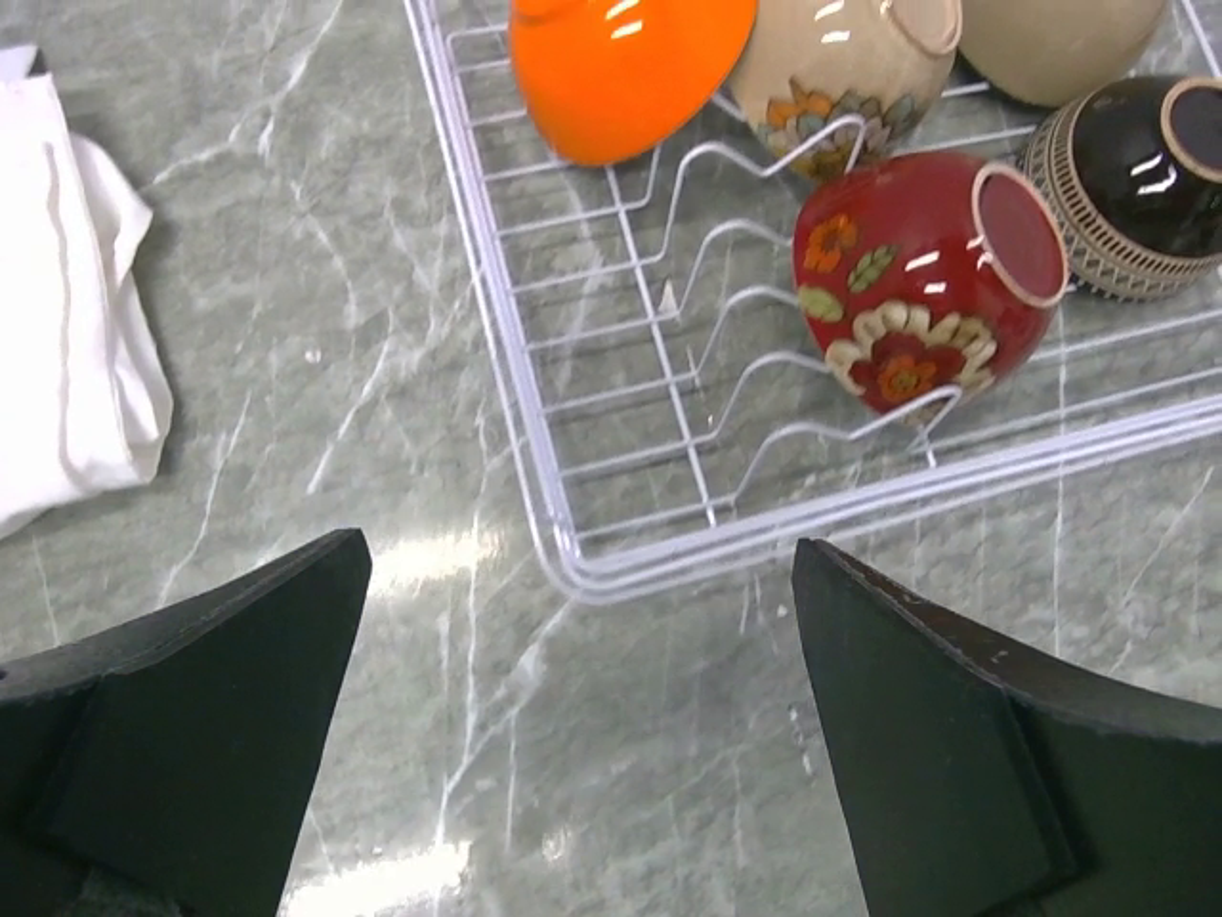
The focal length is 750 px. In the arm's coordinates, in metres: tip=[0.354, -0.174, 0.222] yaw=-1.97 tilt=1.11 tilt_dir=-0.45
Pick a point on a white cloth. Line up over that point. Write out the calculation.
White cloth: at (86, 405)
Going straight down, the gripper lands at: (553, 598)
Error right in the picture ≈ -0.199 m
Error up in the picture ≈ 0.075 m
Picture right, in the arm's axes = (cos(yaw), sin(yaw)) = (cos(-1.97), sin(-1.97)) = (-0.389, -0.921)
Picture up, in the arm's axes = (-sin(yaw), cos(yaw)) = (0.921, -0.389)
Move = error right × picture right + error up × picture up = -0.199 × (-0.389, -0.921) + 0.075 × (0.921, -0.389) = (0.146, 0.154) m
Goal = tip + move = (0.354, -0.174) + (0.146, 0.154) = (0.500, -0.020) m
Distance to move = √(0.146² + 0.154²) = 0.212 m
Lined up before the move (within 0.02 m)? 0.212 ≥ 0.02, so no
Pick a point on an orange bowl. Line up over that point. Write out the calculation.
Orange bowl: at (613, 75)
Going straight down, the gripper lands at: (553, 598)
Error right in the picture ≈ 0.016 m
Error up in the picture ≈ 0.198 m
Picture right, in the arm's axes = (cos(yaw), sin(yaw)) = (cos(-1.97), sin(-1.97)) = (-0.389, -0.921)
Picture up, in the arm's axes = (-sin(yaw), cos(yaw)) = (0.921, -0.389)
Move = error right × picture right + error up × picture up = 0.016 × (-0.389, -0.921) + 0.198 × (0.921, -0.389) = (0.176, -0.092) m
Goal = tip + move = (0.354, -0.174) + (0.176, -0.092) = (0.530, -0.266) m
Distance to move = √(0.176² + (-0.092)²) = 0.199 m
Lined up before the move (within 0.02 m)? 0.199 ≥ 0.02, so no
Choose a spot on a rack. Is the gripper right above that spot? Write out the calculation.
Rack: at (684, 434)
Going straight down, the gripper lands at: (553, 598)
Error right in the picture ≈ 0.060 m
Error up in the picture ≈ 0.075 m
Picture right, in the arm's axes = (cos(yaw), sin(yaw)) = (cos(-1.97), sin(-1.97)) = (-0.389, -0.921)
Picture up, in the arm's axes = (-sin(yaw), cos(yaw)) = (0.921, -0.389)
Move = error right × picture right + error up × picture up = 0.060 × (-0.389, -0.921) + 0.075 × (0.921, -0.389) = (0.046, -0.084) m
Goal = tip + move = (0.354, -0.174) + (0.046, -0.084) = (0.400, -0.258) m
Distance to move = √(0.046² + (-0.084)²) = 0.096 m
Lined up (within 0.02 m)? 0.096 ≥ 0.02, so no
